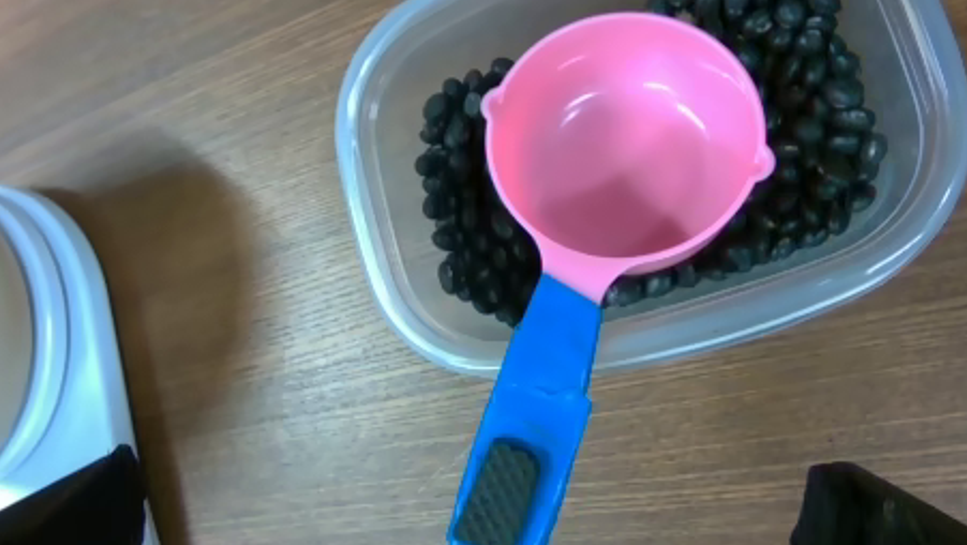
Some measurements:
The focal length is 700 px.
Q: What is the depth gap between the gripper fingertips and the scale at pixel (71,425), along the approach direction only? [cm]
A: Roughly 17.7 cm
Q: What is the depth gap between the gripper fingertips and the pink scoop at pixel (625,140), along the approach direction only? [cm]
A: Roughly 13.8 cm
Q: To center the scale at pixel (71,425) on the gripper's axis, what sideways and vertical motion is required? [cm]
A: 18.7 cm left, then 13.6 cm down
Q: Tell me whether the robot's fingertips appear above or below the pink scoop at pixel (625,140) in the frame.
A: Below
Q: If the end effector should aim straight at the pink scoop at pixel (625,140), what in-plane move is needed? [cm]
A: 4.4 cm right, then 0.9 cm up
